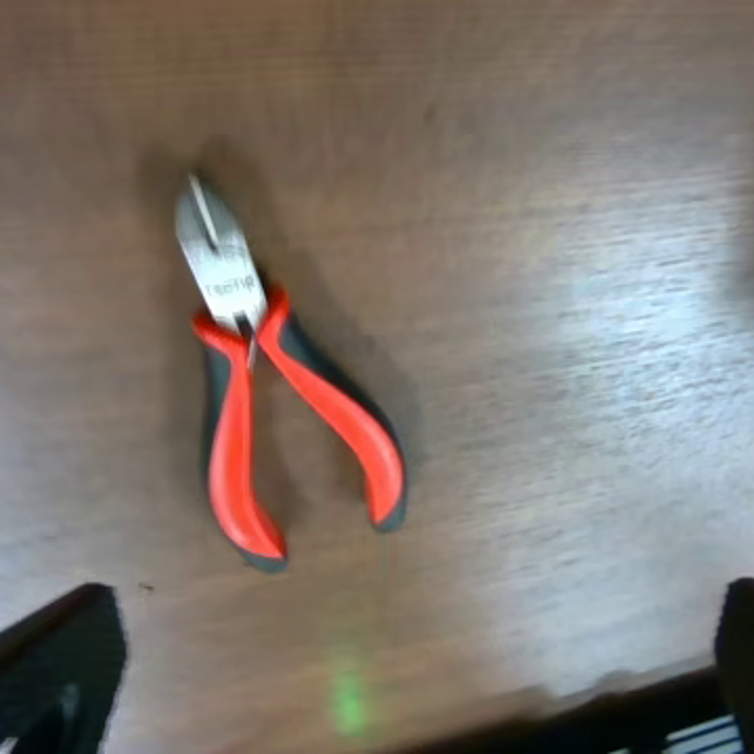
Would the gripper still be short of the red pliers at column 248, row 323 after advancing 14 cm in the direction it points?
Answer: Nope.
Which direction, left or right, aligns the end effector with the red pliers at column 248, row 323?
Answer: Left, as far as I can tell.
